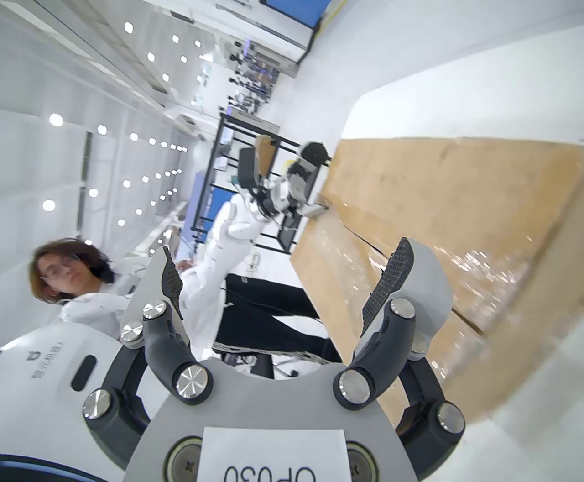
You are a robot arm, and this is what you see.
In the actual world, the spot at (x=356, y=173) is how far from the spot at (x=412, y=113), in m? 0.276 m
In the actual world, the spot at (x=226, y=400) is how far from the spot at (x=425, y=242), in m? 0.186 m
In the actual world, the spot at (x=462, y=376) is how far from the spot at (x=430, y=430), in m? 0.116 m
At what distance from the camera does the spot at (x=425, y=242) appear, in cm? 18.0 cm
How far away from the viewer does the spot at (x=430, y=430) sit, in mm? 62 mm
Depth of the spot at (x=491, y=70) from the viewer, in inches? 11.6 in
